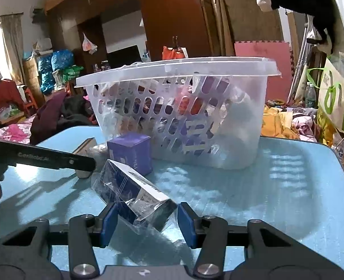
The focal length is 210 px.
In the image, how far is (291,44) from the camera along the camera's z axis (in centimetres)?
221.9

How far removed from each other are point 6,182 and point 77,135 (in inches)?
7.91

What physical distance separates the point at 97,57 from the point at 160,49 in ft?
4.373

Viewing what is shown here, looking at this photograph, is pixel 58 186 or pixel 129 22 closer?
pixel 58 186

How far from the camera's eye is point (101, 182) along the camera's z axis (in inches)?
6.21

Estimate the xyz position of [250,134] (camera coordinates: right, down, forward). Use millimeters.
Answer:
(92, -8, 235)

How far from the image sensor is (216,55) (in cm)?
237.4

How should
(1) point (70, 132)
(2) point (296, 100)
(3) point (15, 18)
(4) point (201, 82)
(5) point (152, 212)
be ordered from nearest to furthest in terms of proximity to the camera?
(5) point (152, 212), (4) point (201, 82), (1) point (70, 132), (2) point (296, 100), (3) point (15, 18)

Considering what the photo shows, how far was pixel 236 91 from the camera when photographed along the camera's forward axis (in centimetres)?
20.8

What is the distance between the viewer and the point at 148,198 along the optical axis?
12.9cm

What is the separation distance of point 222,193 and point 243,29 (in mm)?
2816

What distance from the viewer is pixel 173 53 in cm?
237.3

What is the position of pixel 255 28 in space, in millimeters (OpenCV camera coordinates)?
(1120, -1464, 2345)

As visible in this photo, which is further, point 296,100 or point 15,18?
point 15,18

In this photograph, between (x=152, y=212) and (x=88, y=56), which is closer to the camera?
(x=152, y=212)

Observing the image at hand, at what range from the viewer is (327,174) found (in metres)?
0.218

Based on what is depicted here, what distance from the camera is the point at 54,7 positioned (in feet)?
9.069

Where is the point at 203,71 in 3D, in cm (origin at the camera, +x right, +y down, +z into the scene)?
(3.2, -6.8, 19.9)

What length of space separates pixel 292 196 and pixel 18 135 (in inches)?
70.88

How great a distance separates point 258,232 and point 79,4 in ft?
11.954

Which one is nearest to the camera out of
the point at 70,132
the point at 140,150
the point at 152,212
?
the point at 152,212

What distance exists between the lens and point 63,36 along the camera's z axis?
117.52 inches

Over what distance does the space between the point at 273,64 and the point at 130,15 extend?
3.331 metres
